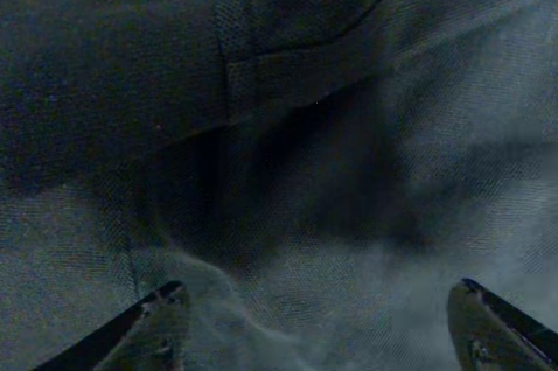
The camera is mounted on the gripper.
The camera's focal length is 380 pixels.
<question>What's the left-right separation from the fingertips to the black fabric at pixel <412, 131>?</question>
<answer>2.8 cm right.</answer>
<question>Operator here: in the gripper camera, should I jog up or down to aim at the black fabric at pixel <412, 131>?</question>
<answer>Up.</answer>
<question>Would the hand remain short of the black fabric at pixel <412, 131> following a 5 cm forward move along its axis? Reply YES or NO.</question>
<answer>NO.</answer>
